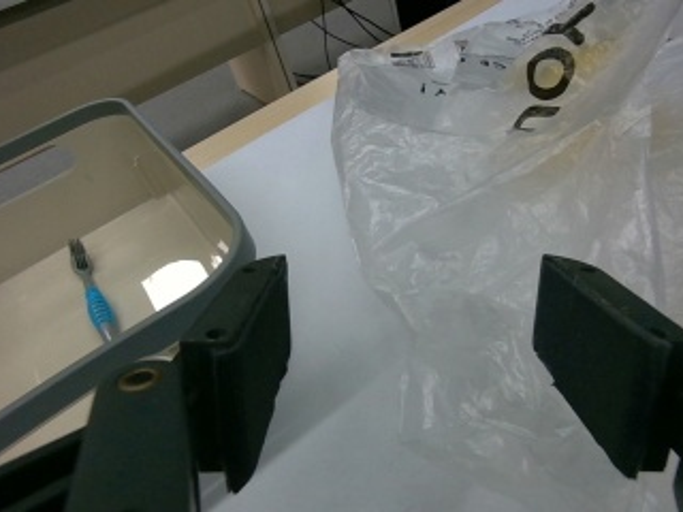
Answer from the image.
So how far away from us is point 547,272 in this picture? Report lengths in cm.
Roughly 9.4 cm.
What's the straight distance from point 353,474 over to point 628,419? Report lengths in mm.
I get 160 mm.
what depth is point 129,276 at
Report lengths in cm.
Maybe 34.4 cm.
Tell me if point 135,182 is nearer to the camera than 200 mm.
no
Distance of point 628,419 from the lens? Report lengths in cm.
Point 628,419 sits about 7.0 cm away.
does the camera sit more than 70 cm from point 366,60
no
